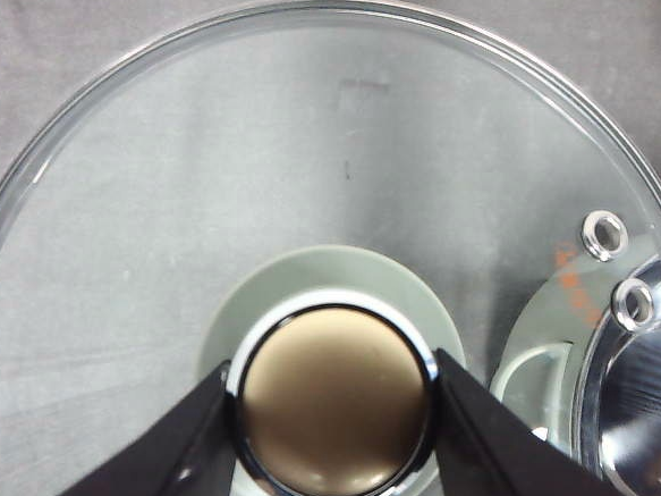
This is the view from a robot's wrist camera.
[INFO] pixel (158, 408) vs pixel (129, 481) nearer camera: Pixel (129, 481)
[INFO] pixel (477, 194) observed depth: 42.1 cm
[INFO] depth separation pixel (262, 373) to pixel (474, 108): 33.2 cm
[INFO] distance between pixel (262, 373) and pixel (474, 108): 38.8 cm
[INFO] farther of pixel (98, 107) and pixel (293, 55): Pixel (293, 55)
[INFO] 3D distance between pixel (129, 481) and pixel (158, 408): 35.1 cm
